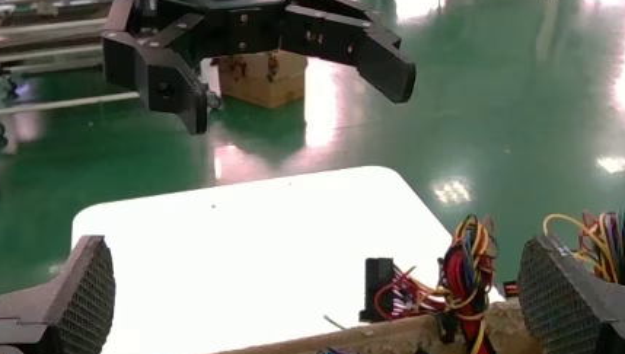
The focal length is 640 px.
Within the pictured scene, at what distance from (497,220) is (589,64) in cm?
158.8

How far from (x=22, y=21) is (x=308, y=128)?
139.9cm

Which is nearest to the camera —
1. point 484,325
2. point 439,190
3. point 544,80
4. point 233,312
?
point 484,325

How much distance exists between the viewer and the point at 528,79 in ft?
10.544

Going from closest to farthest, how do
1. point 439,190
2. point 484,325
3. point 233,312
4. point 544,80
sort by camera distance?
1. point 484,325
2. point 233,312
3. point 439,190
4. point 544,80

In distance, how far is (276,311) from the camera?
0.786m

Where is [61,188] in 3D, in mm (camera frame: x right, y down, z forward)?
(-953, 44, 2359)

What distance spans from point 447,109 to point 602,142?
65.0 cm

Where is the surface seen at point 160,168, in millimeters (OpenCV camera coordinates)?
(-601, -33, 2488)

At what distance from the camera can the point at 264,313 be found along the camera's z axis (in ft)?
2.554

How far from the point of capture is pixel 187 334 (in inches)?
29.43

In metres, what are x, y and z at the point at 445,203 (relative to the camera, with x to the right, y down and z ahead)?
(0.466, 0.096, 2.289)

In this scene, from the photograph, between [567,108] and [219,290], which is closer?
[219,290]

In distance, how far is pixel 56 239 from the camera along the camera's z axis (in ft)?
6.817

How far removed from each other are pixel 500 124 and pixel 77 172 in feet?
5.825

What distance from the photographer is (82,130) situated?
277.4cm

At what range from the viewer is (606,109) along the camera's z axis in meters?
2.931

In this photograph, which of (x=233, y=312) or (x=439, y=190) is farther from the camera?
(x=439, y=190)

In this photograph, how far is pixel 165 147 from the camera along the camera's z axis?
2630mm

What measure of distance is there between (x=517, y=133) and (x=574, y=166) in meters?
0.311

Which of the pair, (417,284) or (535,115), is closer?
(417,284)

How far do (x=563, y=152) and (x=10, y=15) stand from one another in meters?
2.488

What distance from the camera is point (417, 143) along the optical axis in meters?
2.658
